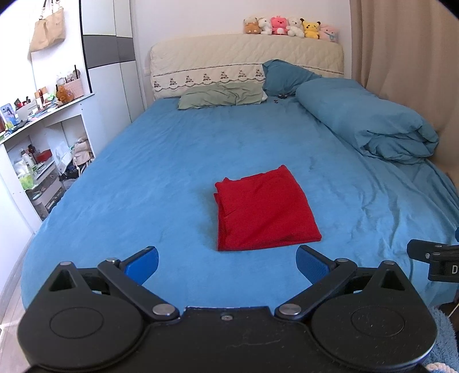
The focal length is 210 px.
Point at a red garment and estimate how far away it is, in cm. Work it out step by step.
Location: (265, 207)
Opposite edges: (217, 214), (307, 202)
Span in the image = √((307 - 217)² + (214 - 202)²) = 91 px
True span ≈ 22.9 cm
Depth = focal length · true span / span in the image = 210 · 22.9 / 91 = 52.8 cm
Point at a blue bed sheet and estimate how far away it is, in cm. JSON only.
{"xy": [161, 172], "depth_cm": 71.3}
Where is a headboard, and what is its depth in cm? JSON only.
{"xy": [229, 57], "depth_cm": 156.3}
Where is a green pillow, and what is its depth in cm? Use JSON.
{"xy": [221, 97], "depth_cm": 140.1}
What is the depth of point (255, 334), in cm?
5.1
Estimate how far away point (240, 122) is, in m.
1.098
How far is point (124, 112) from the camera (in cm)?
144.7
